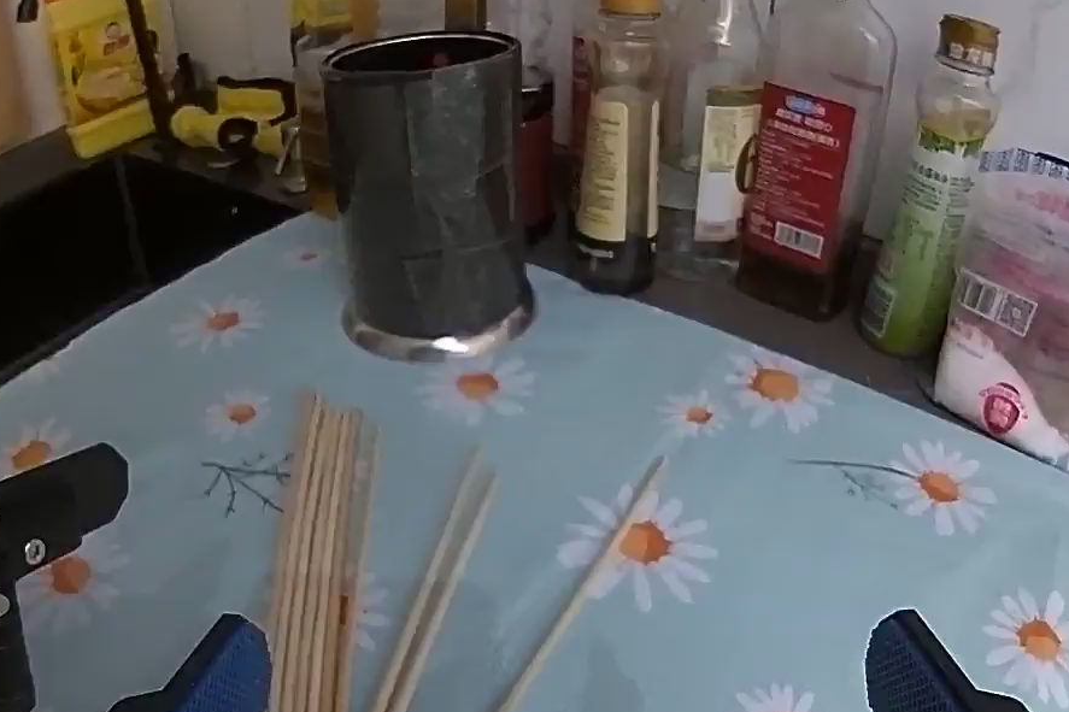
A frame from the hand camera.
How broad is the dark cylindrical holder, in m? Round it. 0.09
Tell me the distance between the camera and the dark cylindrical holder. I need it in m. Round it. 0.33
